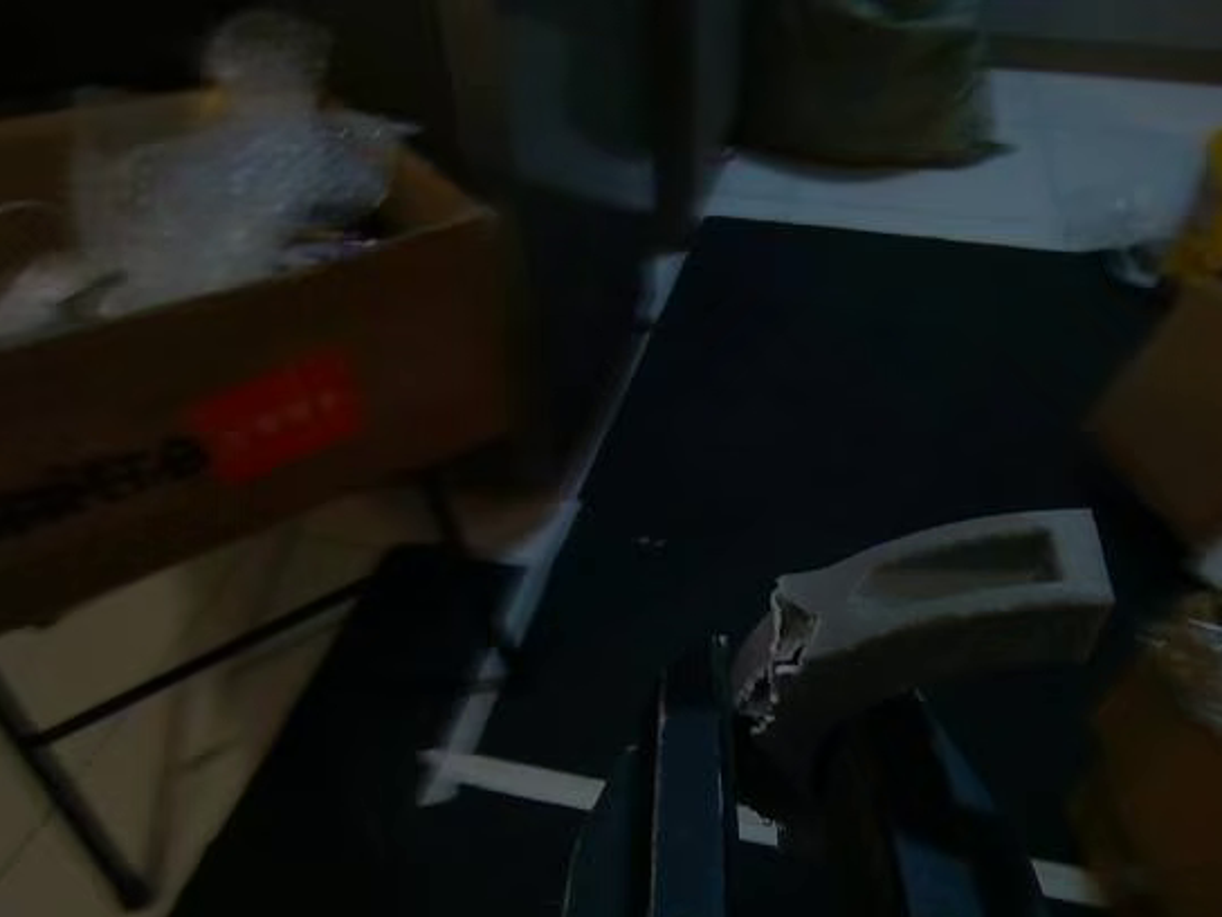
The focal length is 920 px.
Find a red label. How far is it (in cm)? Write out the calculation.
Position in the image: (290, 414)
Endpoints: (208, 449), (355, 387)
Size in the image = sqrt((355 - 208)**2 + (449 - 387)**2) = 160 px
Physical size ~ 9.3 cm
Depth = focal length * physical size / size in the image = 920 * 9.3 / 160 = 53.5 cm
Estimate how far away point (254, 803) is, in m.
0.873
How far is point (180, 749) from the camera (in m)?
0.915
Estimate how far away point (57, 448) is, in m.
0.492
